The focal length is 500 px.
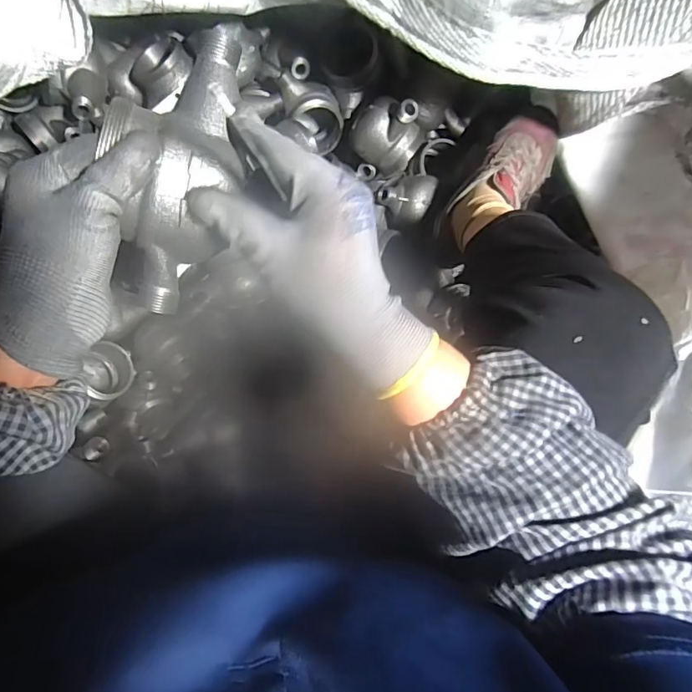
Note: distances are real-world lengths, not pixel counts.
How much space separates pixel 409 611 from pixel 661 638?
105mm

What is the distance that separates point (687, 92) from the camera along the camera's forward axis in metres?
0.632

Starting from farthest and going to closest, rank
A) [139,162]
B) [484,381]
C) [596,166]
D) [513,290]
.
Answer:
[596,166] → [513,290] → [484,381] → [139,162]

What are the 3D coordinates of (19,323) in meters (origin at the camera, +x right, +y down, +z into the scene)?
(-0.146, -0.010, 0.206)

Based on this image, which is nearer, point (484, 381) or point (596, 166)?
point (484, 381)

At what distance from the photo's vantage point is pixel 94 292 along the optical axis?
22.4cm

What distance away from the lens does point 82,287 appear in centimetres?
21.6

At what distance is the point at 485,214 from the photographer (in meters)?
0.582

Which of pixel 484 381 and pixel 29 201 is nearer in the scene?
pixel 29 201

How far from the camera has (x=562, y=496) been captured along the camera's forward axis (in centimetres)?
25.9

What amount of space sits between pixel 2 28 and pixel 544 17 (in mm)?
467

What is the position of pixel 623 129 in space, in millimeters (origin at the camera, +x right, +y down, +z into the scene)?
(348, -278, 676)

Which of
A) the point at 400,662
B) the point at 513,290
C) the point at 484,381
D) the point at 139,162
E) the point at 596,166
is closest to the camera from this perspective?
the point at 400,662

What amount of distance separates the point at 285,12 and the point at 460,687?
0.754 meters

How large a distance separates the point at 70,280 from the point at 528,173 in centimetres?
59.4

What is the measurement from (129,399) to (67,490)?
330 mm

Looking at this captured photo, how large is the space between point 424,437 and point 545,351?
106 mm

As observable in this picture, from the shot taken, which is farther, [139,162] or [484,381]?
[484,381]

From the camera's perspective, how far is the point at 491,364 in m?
0.287

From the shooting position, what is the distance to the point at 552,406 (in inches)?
10.71

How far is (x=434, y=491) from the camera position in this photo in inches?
11.38

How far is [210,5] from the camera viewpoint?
0.514m

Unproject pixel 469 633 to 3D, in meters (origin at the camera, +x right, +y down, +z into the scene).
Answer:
(0.054, 0.130, 0.234)
